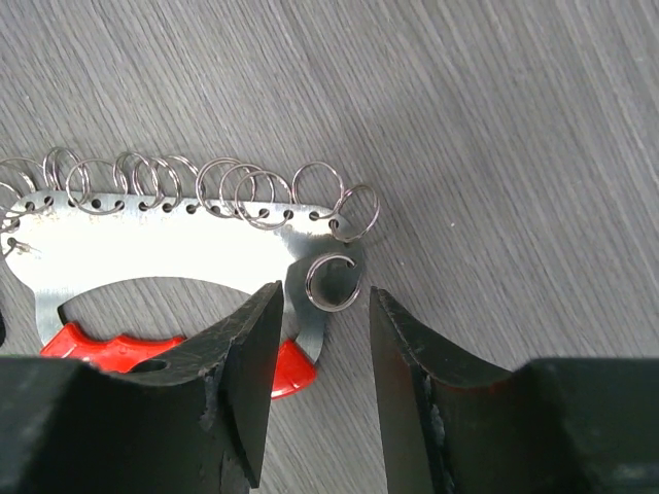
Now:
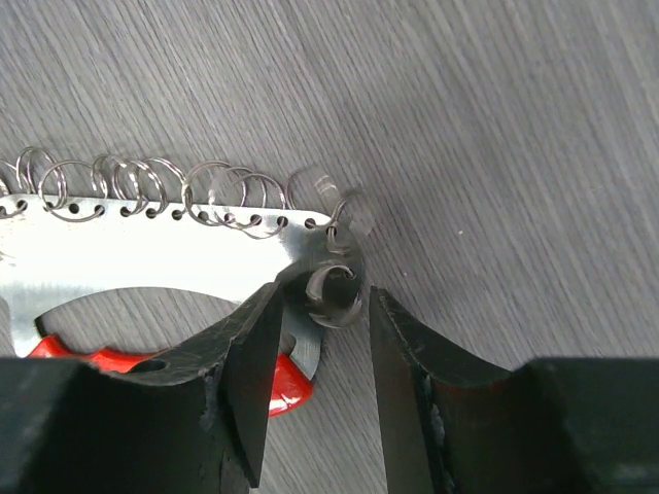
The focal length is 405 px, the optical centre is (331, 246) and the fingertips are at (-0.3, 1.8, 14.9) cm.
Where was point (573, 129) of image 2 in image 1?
[553, 129]
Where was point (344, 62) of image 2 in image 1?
[345, 70]
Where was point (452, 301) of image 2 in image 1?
[446, 288]
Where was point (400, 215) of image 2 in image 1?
[396, 209]
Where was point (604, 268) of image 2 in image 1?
[585, 257]
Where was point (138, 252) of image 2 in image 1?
[154, 244]
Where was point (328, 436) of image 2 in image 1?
[331, 418]
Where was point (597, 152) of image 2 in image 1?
[576, 151]
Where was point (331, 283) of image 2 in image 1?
[334, 271]
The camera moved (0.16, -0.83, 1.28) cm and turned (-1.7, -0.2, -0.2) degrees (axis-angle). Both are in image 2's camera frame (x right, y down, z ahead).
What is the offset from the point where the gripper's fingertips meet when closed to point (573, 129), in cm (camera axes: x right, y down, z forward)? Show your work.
Same point in image 1: (553, 129)
Lens distortion: small
Without the rotation = (553, 129) rotated by (1.7, 0.2, 0.2) degrees = (557, 116)
Disparity in x = 557 - 573 = -16 px
Pixels from centre = 557 - 331 = 226 px
Depth = (focal length × move right - pixels from centre × move ahead) / disparity = (405 × 0.16 - 226 × 1.28) / (-16) = (64.8 - 289.28) / (-16) = -224.48 / (-16) = 14.0 cm
Right of the camera = (x - centre x) × depth / focal length = (573 - 331) × 14.0 / 405 = 8.4 cm
Down from the camera = (y - centre y) × depth / focal length = (129 - 246) × 14.0 / 405 = -4.0 cm
From the fingertips = (right, down, depth) - fingertips = (8.4, -4.0, 14.0) - (-0.3, 1.8, 14.9) = (8.7, -5.8, -0.9) cm
Between the fingers? no
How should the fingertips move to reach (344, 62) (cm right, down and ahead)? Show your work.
Same point in image 1: (345, 70)
Lens distortion: small
Without the rotation = (345, 70) rotated by (1.7, 0.2, 0.2) degrees = (347, 56)
Disparity in y = 56 - 62 = -6 px, too small to triangulate
Depth by eye ≈ 14.5 cm
Right of the camera = (x - centre x) × depth / focal length = (344 - 331) × 14.5 / 405 = 0.5 cm
Down from the camera = (y - centre y) × depth / focal length = (62 - 246) × 14.5 / 405 = -6.6 cm
From the fingertips = (right, down, depth) - fingertips = (0.5, -6.6, 14.5) - (-0.3, 1.8, 14.9) = (0.8, -8.4, -0.4) cm
Between the fingers? no
